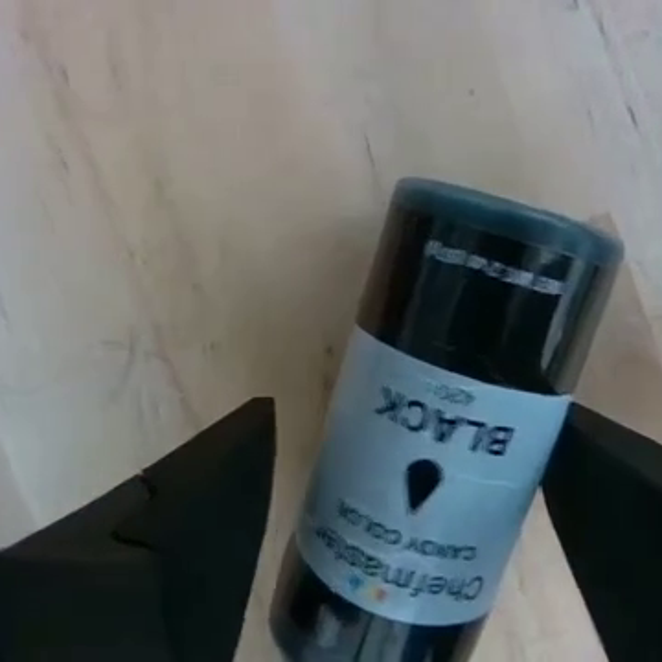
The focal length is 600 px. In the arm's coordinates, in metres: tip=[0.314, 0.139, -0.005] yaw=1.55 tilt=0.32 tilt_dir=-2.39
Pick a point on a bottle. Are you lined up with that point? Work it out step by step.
Bottle: pixel (442, 433)
Spot straight below the gripper: (420, 427)
Offset right in the picture ≈ 0.007 m
Offset up in the picture ≈ 0.009 m
Picture right, in the arm's axes = (cos(yaw), sin(yaw)) = (cos(1.55), sin(1.55)) = (0.021, 1.000)
Picture up, in the arm's axes = (-sin(yaw), cos(yaw)) = (-1.000, 0.021)
Move = offset right × picture right + offset up × picture up = 0.007 × (0.021, 1.000) + 0.009 × (-1.000, 0.021) = (-0.009, 0.007) m
Goal = tip + move = (0.314, 0.139) + (-0.009, 0.007) = (0.305, 0.146) m
Distance to move = √((-0.009)² + 0.007²) = 0.011 m
Lined up (within 0.02 m)? 0.011 < 0.02, so yes
